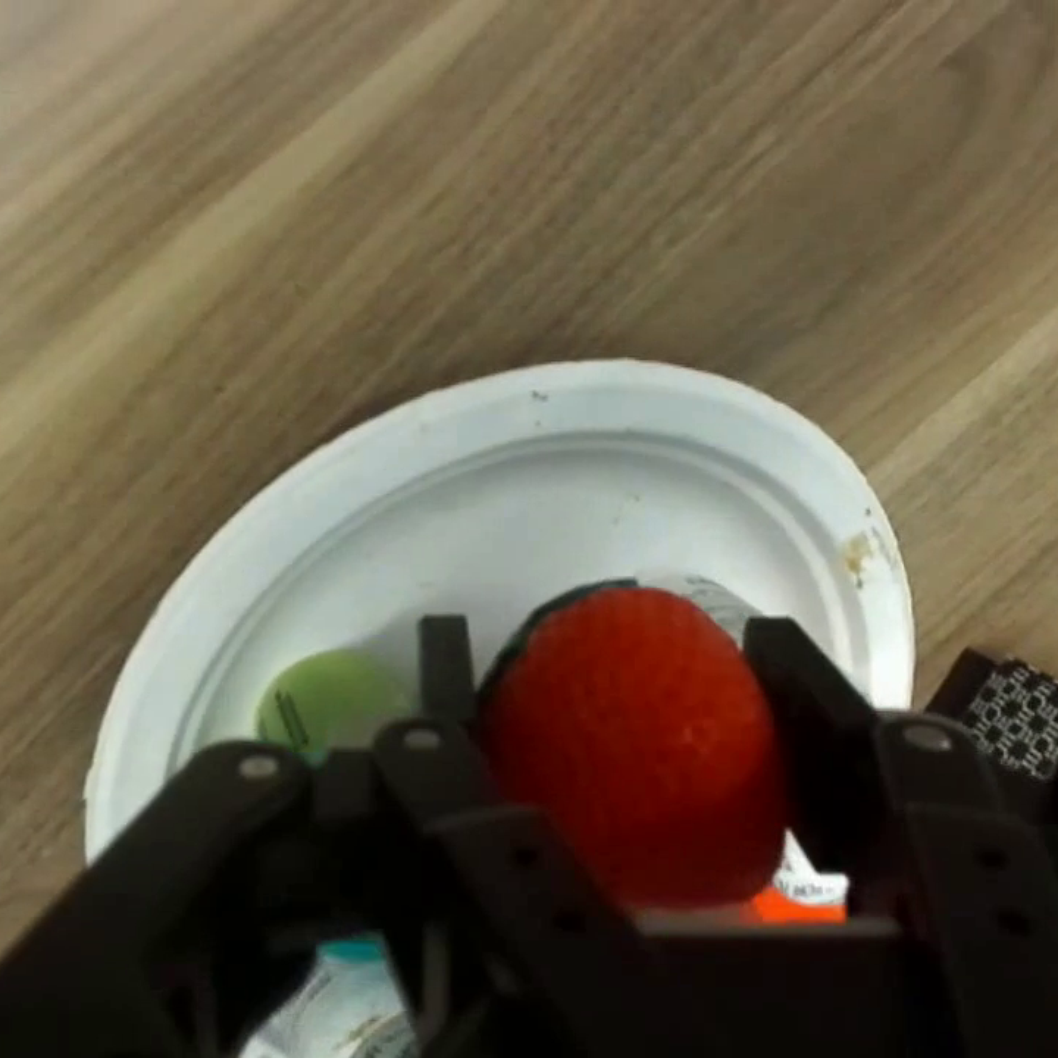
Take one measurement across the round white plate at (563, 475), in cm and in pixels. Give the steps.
Real span: about 18.0 cm
Edge pixels: (135, 645), (881, 507)
Span in pixels = sqrt((881 - 135)^2 + (645 - 507)^2) = 759 px
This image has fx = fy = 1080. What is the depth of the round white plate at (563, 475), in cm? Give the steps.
Distance from the camera = focal length * real span / span in pixels = 1080 * 18.0 / 759 = 25.6 cm
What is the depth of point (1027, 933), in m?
0.087
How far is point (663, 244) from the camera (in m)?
0.249
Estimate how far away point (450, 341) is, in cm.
24.2
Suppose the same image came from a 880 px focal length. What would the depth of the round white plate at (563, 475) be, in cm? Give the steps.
Distance from the camera = focal length * real span / span in pixels = 880 * 18.0 / 759 = 20.9 cm
